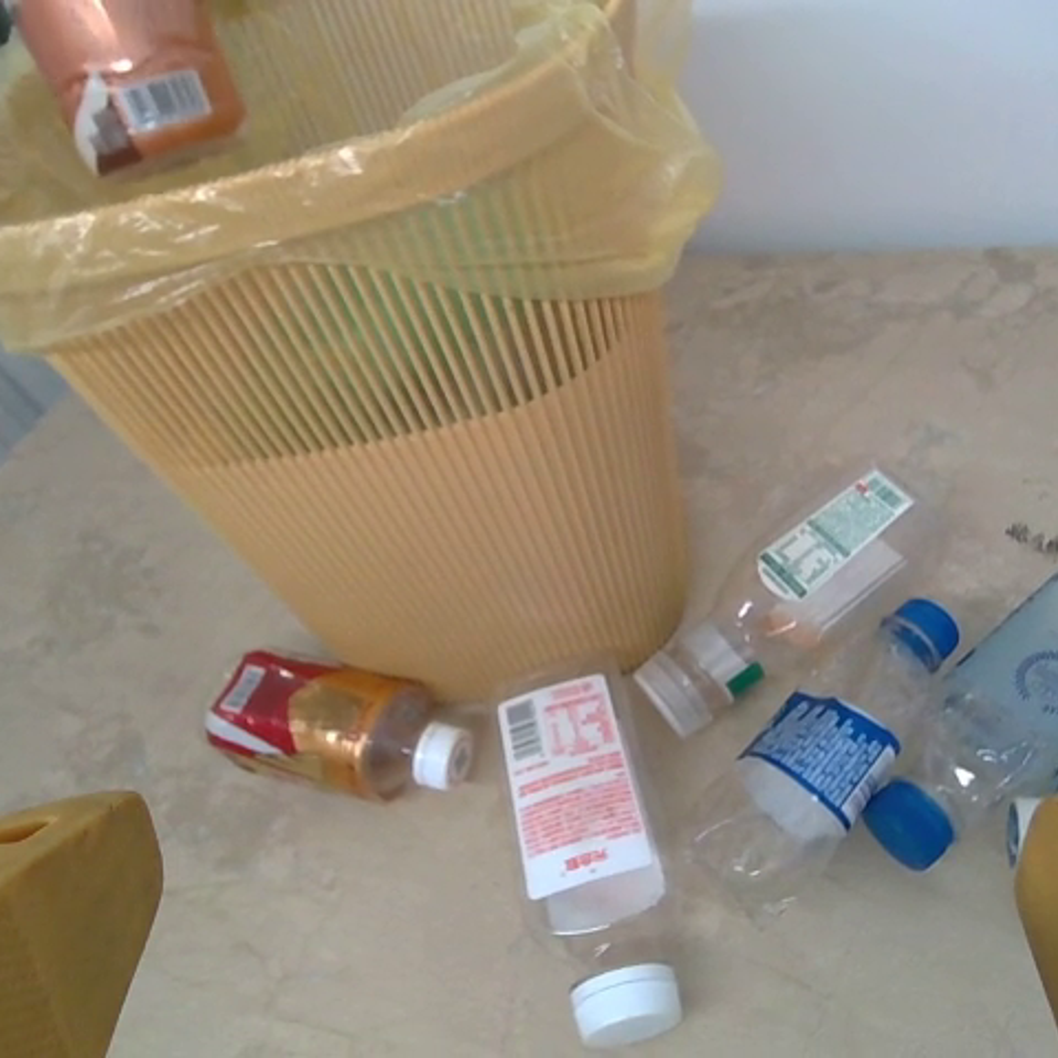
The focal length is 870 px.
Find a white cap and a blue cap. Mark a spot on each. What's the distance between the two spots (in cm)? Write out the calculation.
White cap: pixel (627, 1003), depth: about 31.3 cm
Blue cap: pixel (907, 821), depth: about 33.3 cm
Offset across the image: about 12.4 cm
Depth offset = 33.3 - 31.3 = 2.0 cm
Straight-line distance = sqrt(offset across the image^2 + depth offset^2) = sqrt(12.4^2 + 2.0^2) = 12.6 cm
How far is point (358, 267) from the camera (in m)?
0.25
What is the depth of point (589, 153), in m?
0.24
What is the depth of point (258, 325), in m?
0.26
